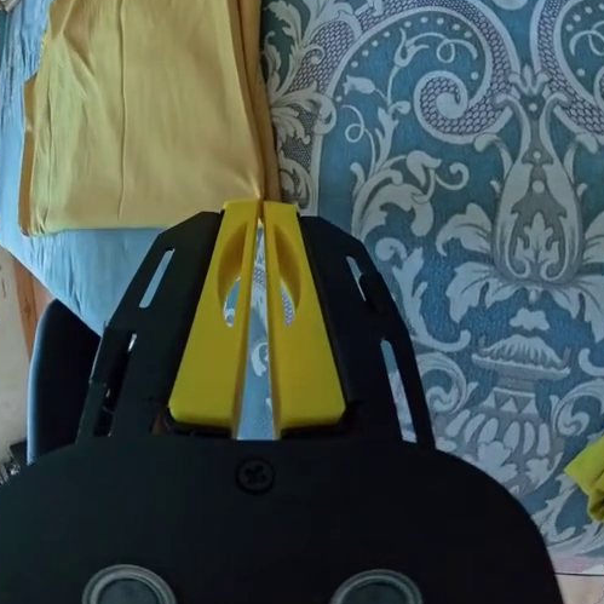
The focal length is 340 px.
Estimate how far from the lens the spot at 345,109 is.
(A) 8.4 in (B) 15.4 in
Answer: (A) 8.4 in
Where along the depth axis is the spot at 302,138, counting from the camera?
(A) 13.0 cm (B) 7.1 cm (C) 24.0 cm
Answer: (C) 24.0 cm
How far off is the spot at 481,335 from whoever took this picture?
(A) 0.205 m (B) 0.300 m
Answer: (A) 0.205 m
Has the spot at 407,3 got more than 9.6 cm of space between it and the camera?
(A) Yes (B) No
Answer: (A) Yes
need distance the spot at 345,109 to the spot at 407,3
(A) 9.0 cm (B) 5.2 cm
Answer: (A) 9.0 cm
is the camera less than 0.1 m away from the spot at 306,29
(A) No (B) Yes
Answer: (A) No
